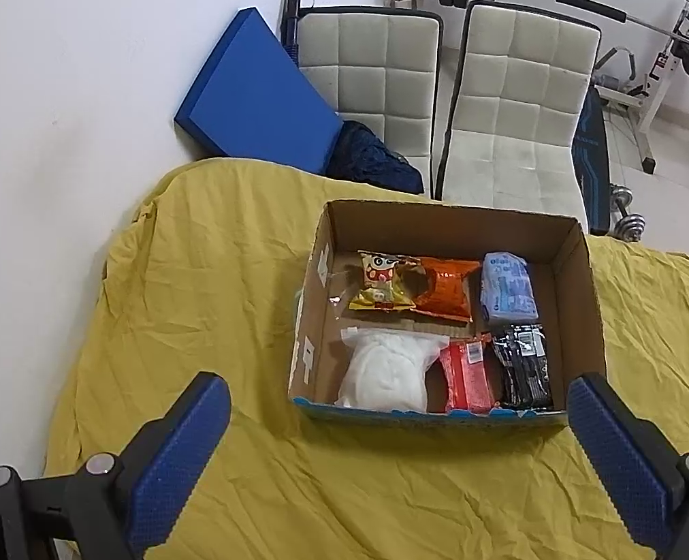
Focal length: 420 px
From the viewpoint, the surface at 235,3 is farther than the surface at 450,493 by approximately 265 mm.
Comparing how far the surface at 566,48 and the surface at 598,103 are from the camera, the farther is the surface at 598,103.
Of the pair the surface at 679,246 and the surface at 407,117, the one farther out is the surface at 679,246.
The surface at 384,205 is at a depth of 503 mm.
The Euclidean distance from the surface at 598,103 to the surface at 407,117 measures 1304 mm.
